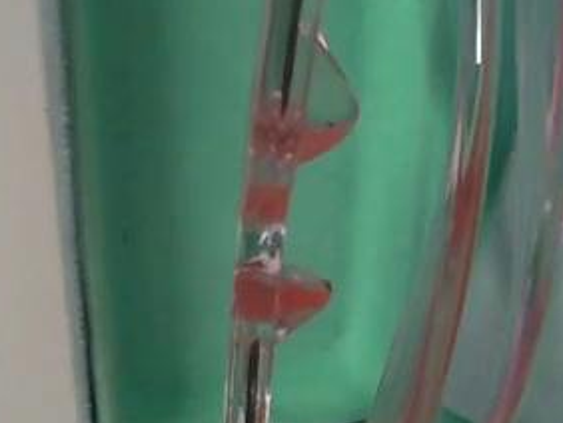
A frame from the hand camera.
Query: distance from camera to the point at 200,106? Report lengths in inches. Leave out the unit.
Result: 5.3
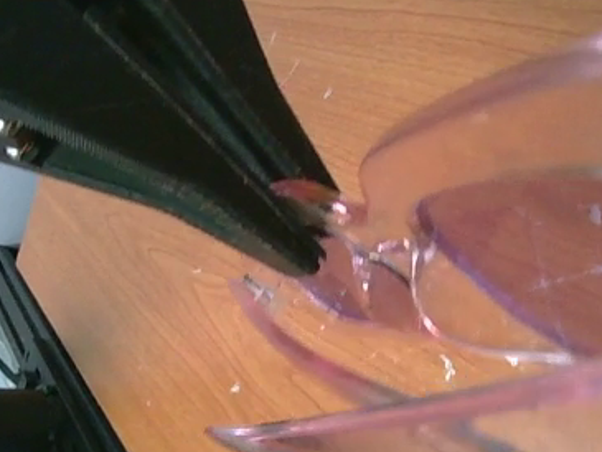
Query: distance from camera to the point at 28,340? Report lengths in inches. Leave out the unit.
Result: 22.7
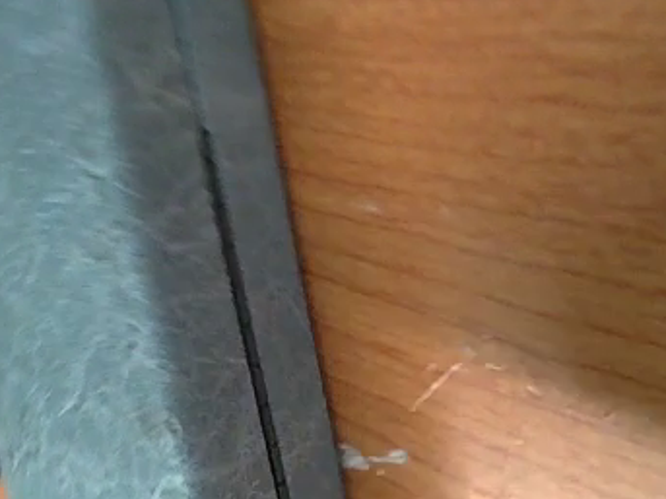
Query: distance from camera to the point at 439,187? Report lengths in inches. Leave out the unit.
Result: 4.5
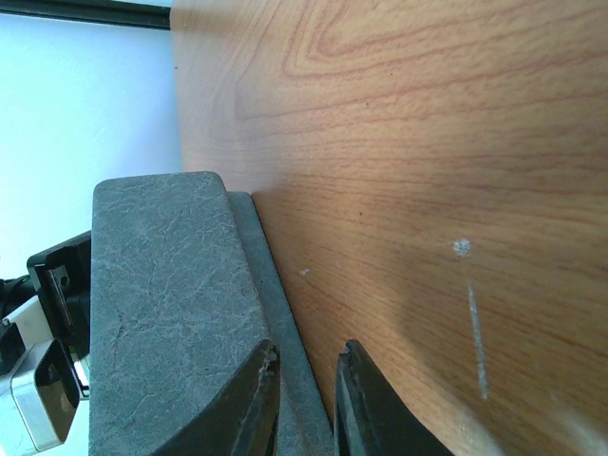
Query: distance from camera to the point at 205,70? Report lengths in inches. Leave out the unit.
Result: 13.4
